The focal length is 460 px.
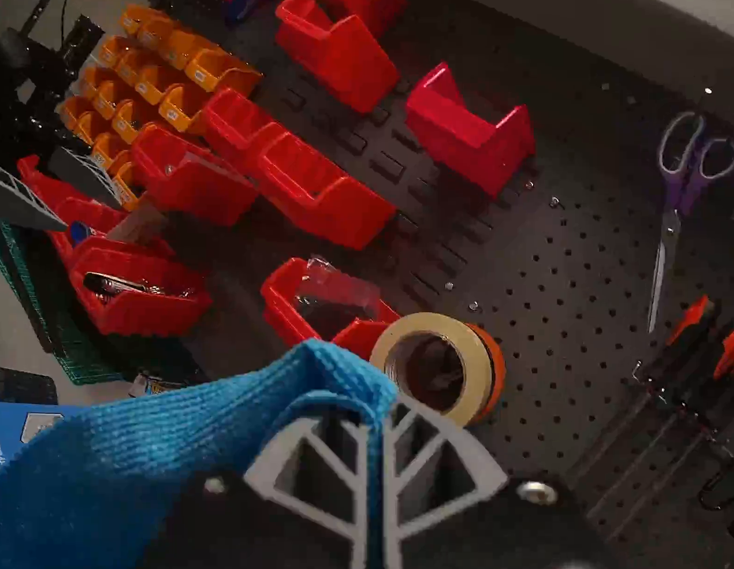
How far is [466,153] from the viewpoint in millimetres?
443

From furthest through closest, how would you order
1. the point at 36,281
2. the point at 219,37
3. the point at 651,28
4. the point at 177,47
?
the point at 219,37
the point at 177,47
the point at 36,281
the point at 651,28

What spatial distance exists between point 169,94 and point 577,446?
770 mm

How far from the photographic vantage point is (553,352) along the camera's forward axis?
481 millimetres

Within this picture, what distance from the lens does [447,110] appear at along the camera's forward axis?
0.43m

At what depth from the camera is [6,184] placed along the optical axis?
0.893 feet

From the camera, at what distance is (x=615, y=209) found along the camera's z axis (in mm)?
477

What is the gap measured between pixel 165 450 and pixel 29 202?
10.51 inches

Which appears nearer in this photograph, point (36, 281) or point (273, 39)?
point (36, 281)

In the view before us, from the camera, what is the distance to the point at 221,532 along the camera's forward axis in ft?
0.21

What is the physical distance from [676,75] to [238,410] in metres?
0.72

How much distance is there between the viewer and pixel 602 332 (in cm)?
46.4

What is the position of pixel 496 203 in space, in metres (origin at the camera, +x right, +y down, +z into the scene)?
(0.156, -0.097, 0.534)

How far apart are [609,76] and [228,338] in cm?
60.0

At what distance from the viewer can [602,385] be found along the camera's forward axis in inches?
17.88

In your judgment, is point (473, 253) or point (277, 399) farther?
point (473, 253)

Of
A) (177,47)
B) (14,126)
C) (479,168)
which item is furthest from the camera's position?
(177,47)

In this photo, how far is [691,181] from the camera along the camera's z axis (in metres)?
0.37

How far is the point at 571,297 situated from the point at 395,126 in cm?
32.2

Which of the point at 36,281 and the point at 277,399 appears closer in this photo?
the point at 277,399

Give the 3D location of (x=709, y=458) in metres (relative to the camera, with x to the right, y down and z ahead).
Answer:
(0.333, 0.171, 0.392)

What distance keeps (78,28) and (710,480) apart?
117.6 centimetres

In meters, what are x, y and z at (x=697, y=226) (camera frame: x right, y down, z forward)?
(0.348, -0.060, 0.438)
